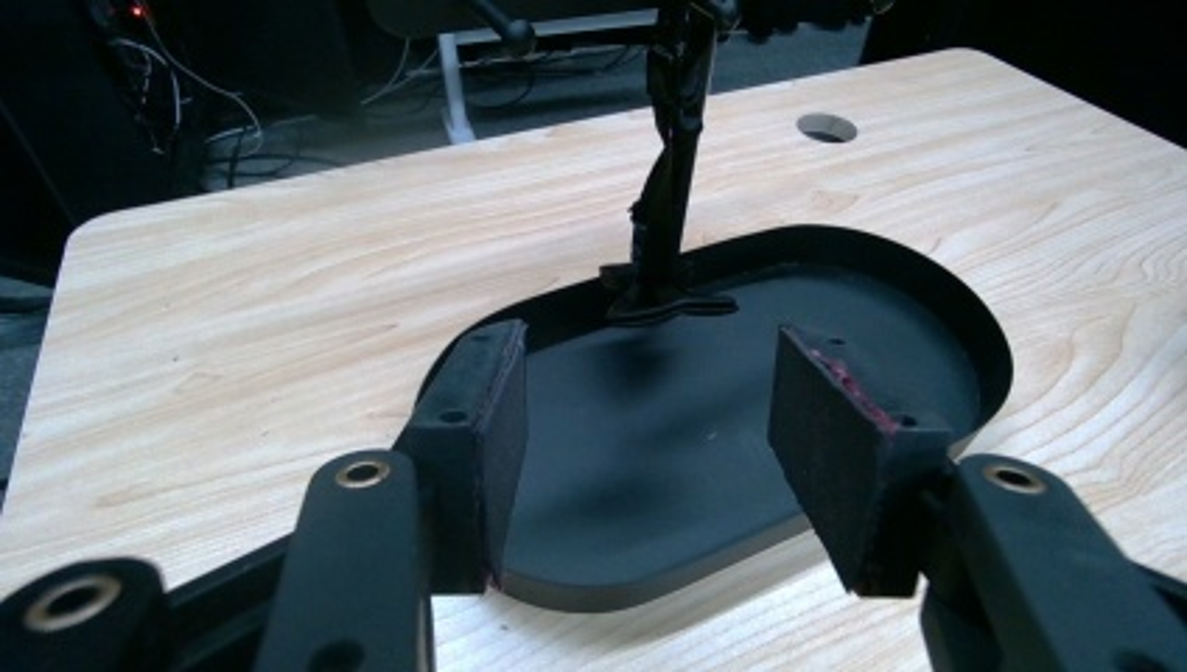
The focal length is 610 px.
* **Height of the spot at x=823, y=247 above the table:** 1.8 centimetres
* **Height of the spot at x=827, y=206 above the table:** 0.0 centimetres
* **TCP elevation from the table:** 16.0 centimetres
